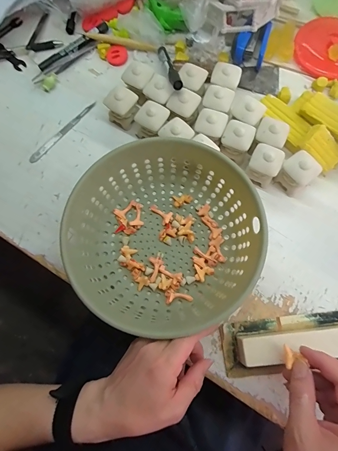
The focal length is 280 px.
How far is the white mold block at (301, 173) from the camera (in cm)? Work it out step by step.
Opposite edges: (282, 187), (313, 157)
Actual size ≈ 5.9 cm
Size in the image = √((313 - 282)² + (187 - 157)²) = 43 px
Depth = focal length · actual size / size in the image = 280 · 5.9 / 43 = 38.4 cm
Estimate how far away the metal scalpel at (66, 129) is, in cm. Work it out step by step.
Opposite edges: (29, 162), (95, 102)
Actual size ≈ 13.9 cm
Size in the image = √((95 - 29)² + (162 - 102)²) = 89 px
Depth = focal length · actual size / size in the image = 280 · 13.9 / 89 = 43.7 cm
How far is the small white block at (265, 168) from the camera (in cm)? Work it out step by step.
Opposite edges: (278, 148), (262, 187)
Actual size ≈ 5.8 cm
Size in the image = √((278 - 262)² + (187 - 148)²) = 42 px
Depth = focal length · actual size / size in the image = 280 · 5.8 / 42 = 38.7 cm
